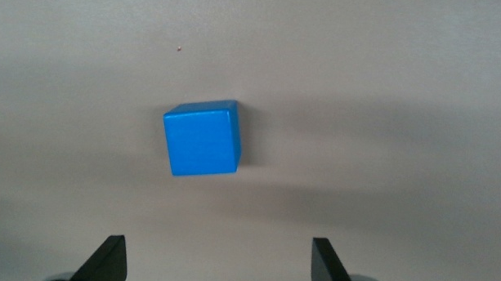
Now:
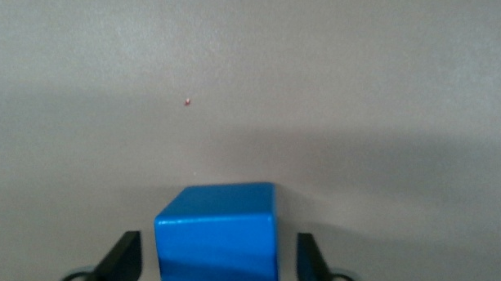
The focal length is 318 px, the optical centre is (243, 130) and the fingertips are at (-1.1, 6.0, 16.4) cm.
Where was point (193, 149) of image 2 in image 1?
[184, 80]
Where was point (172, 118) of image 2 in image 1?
[169, 60]
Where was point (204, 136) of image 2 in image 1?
[191, 71]
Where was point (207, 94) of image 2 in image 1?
[192, 43]
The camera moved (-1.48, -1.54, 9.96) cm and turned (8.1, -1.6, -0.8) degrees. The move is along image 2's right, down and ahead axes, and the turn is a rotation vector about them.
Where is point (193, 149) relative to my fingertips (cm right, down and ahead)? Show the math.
In image 1: (184, 80)
Lens distortion: small
Without the rotation = (184, 80) rotated by (-8.1, 1.6, 0.8) degrees = (194, 125)
Shift in y = 125 - 149 = -24 px
Pixels from centre = 125 - 130 = -5 px
Depth = (focal length * move down - pixels from centre * move ahead) / shift = (318 * (-1.54) - (-5) * 9.96) / (-24) = (-489.72 - (-49.8)) / (-24) = -439.92 / (-24) = 18.3 cm
Right of the camera = (x - centre x) * depth / focal length = (193 - 243) * 18.3 / 318 = -2.9 cm
Down from the camera = (y - centre y) * depth / focal length = (149 - 130) * 18.3 / 318 = 1.1 cm
From the fingertips = (right, down, depth) - fingertips = (-2.9, 1.1, 18.3) - (-1.1, 6.0, 16.4) = (-1.8, -4.9, 1.9) cm
Would closing now pinch that exact spot? no
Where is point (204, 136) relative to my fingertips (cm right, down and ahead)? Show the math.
In image 1: (191, 71)
Lens distortion: small
Without the rotation = (191, 71) rotated by (-8.1, 1.6, 0.8) degrees = (201, 116)
Shift in y = 116 - 136 = -20 px
Pixels from centre = 116 - 130 = -14 px
Depth = (focal length * move down - pixels from centre * move ahead) / shift = (318 * (-1.54) - (-14) * 9.96) / (-20) = (-489.72 - (-139.44)) / (-20) = -350.28 / (-20) = 17.5 cm
Right of the camera = (x - centre x) * depth / focal length = (204 - 243) * 17.5 / 318 = -2.1 cm
Down from the camera = (y - centre y) * depth / focal length = (136 - 130) * 17.5 / 318 = 0.3 cm
From the fingertips = (right, down, depth) - fingertips = (-2.1, 0.3, 17.5) - (-1.1, 6.0, 16.4) = (-1.0, -5.7, 1.1) cm
Would closing now pinch that exact spot? no
